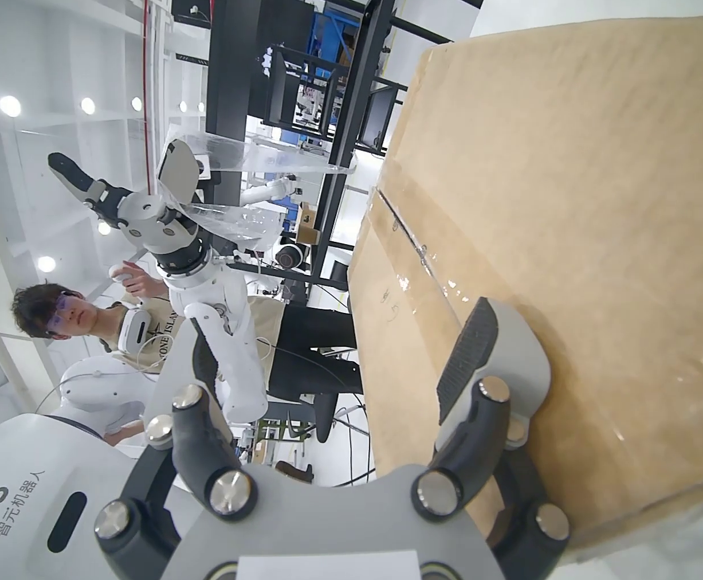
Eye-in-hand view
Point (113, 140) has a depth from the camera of 14.9 feet.
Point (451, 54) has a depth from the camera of 0.6 feet.
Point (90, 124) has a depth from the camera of 13.3 feet.
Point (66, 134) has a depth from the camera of 12.1 feet.
